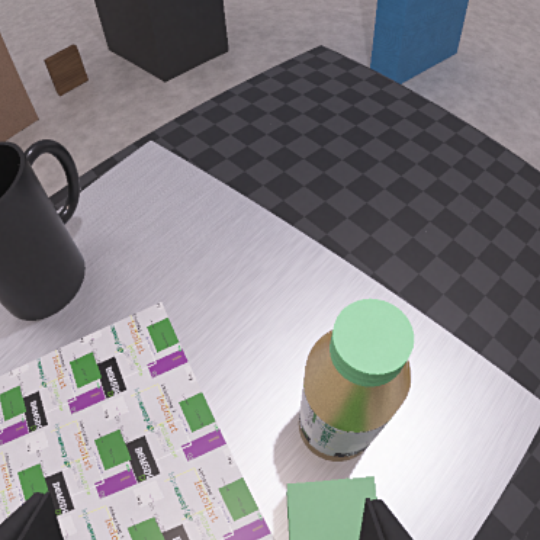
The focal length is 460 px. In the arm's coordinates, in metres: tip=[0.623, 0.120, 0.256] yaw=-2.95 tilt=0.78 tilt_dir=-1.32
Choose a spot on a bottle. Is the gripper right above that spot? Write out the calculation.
Bottle: pixel (356, 379)
Going straight down, the gripper lands at: (253, 539)
Offset right in the image ≈ 0.044 m
Offset up in the image ≈ 0.054 m
Image right, in the arm's axes = (cos(yaw), sin(yaw)) = (cos(-2.95), sin(-2.95)) = (-0.982, -0.190)
Image up, in the arm's axes = (-sin(yaw), cos(yaw)) = (0.190, -0.982)
Move = offset right × image right + offset up × image up = 0.044 × (-0.982, -0.190) + 0.054 × (0.190, -0.982) = (-0.033, -0.061) m
Target = tip + move = (0.623, 0.120) + (-0.033, -0.061) = (0.590, 0.059) m
Distance to move = √((-0.033)² + (-0.061)²) = 0.069 m
Lined up (within 0.02 m)? 0.069 ≥ 0.02, so no
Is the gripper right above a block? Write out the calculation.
Block: pixel (327, 521)
Going straight down, the gripper lands at: (253, 539)
Offset right in the image ≈ 0.037 m
Offset up in the image ≈ 0.007 m
Image right, in the arm's axes = (cos(yaw), sin(yaw)) = (cos(-2.95), sin(-2.95)) = (-0.982, -0.190)
Image up, in the arm's axes = (-sin(yaw), cos(yaw)) = (0.190, -0.982)
Move = offset right × image right + offset up × image up = 0.037 × (-0.982, -0.190) + 0.007 × (0.190, -0.982) = (-0.035, -0.014) m
Target = tip + move = (0.623, 0.120) + (-0.035, -0.014) = (0.588, 0.106) m
Distance to move = √((-0.035)² + (-0.014)²) = 0.038 m
Lined up (within 0.02 m)? 0.038 ≥ 0.02, so no
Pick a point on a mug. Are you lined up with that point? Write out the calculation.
Mug: pixel (13, 228)
Going straight down, the gripper lands at: (253, 539)
Offset right in the image ≈ -0.133 m
Offset up in the image ≈ 0.158 m
Image right, in the arm's axes = (cos(yaw), sin(yaw)) = (cos(-2.95), sin(-2.95)) = (-0.982, -0.190)
Image up, in the arm's axes = (-sin(yaw), cos(yaw)) = (0.190, -0.982)
Move = offset right × image right + offset up × image up = -0.133 × (-0.982, -0.190) + 0.158 × (0.190, -0.982) = (0.161, -0.130) m
Target = tip + move = (0.623, 0.120) + (0.161, -0.130) = (0.784, -0.010) m
Distance to move = √(0.161² + (-0.130)²) = 0.207 m
Lined up (within 0.02 m)? 0.207 ≥ 0.02, so no
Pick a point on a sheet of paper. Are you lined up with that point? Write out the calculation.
Sheet of paper: pixel (109, 481)
Going straight down, the gripper lands at: (253, 539)
Offset right in the image ≈ -0.085 m
Offset up in the image ≈ 0.033 m
Image right, in the arm's axes = (cos(yaw), sin(yaw)) = (cos(-2.95), sin(-2.95)) = (-0.982, -0.190)
Image up, in the arm's axes = (-sin(yaw), cos(yaw)) = (0.190, -0.982)
Move = offset right × image right + offset up × image up = -0.085 × (-0.982, -0.190) + 0.033 × (0.190, -0.982) = (0.090, -0.016) m
Target = tip + move = (0.623, 0.120) + (0.090, -0.016) = (0.713, 0.104) m
Distance to move = √(0.090² + (-0.016)²) = 0.091 m
Lined up (within 0.02 m)? 0.091 ≥ 0.02, so no
